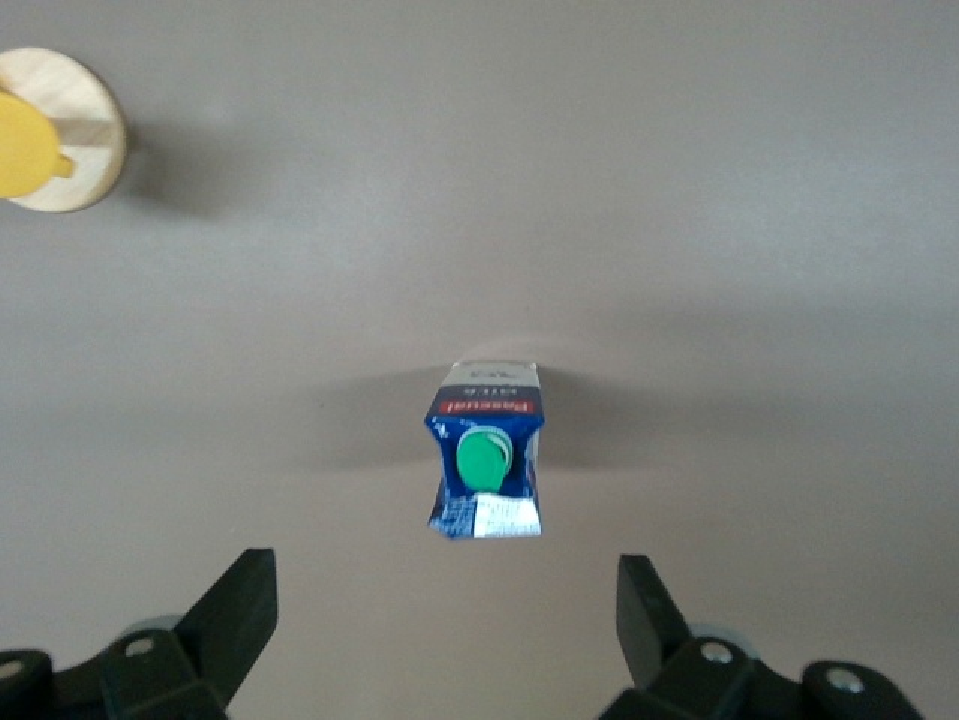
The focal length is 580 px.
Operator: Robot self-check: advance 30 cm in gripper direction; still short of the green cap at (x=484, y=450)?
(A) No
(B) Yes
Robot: A
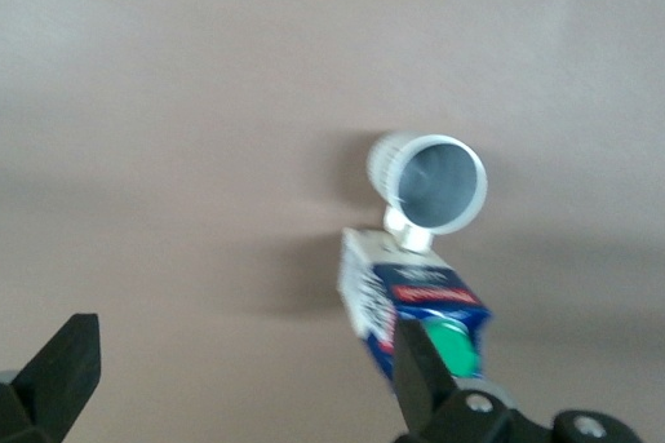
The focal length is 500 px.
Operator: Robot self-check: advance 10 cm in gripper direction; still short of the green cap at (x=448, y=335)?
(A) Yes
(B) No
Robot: A
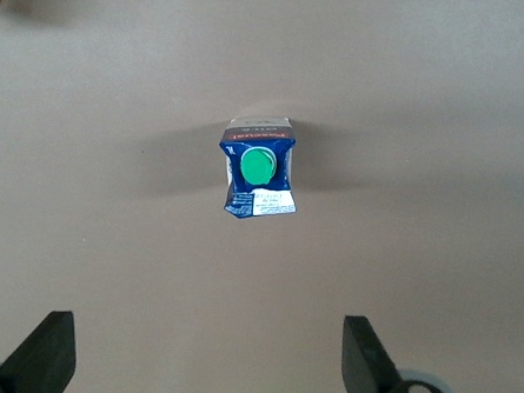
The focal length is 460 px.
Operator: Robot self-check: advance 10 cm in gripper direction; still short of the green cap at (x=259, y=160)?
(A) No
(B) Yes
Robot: B
